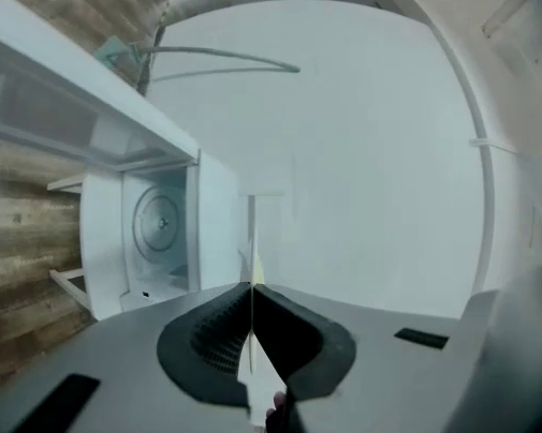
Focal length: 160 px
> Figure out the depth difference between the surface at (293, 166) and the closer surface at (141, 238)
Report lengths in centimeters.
26 centimetres
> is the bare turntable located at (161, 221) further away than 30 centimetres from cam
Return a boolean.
true
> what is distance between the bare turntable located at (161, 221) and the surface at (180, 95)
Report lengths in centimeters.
65 centimetres
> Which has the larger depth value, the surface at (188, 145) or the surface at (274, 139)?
the surface at (274, 139)
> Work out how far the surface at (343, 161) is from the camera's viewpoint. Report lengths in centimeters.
60 centimetres
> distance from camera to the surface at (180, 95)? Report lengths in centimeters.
60 centimetres
